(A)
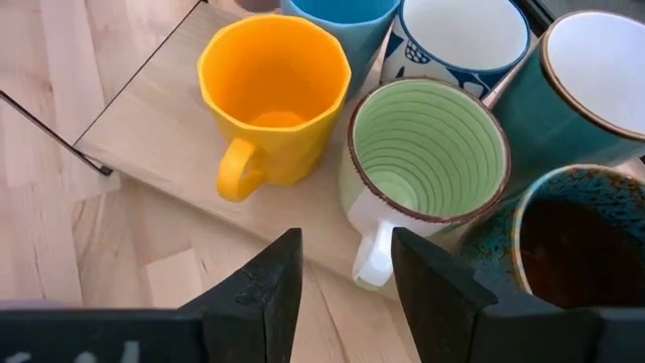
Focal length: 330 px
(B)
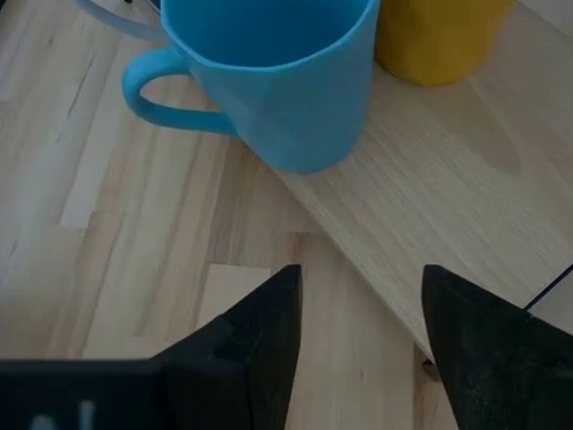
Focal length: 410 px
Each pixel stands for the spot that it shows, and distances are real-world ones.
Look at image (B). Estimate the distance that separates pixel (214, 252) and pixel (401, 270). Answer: Somewhere around 13.0 centimeters.
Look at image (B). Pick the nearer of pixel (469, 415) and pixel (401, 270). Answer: Pixel (469, 415).
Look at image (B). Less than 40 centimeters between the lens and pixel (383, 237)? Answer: yes
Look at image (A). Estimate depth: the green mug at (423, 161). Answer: It's about 23.7 centimeters away.
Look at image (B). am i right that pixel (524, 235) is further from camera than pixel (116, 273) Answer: no
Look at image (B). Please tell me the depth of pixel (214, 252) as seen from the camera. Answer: It's 27.1 centimeters away.
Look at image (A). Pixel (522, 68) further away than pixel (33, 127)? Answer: no
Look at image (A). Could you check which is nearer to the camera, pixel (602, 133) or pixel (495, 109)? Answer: Pixel (602, 133) is nearer the lens.
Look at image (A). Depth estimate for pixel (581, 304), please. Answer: Somewhere near 20.3 centimeters.
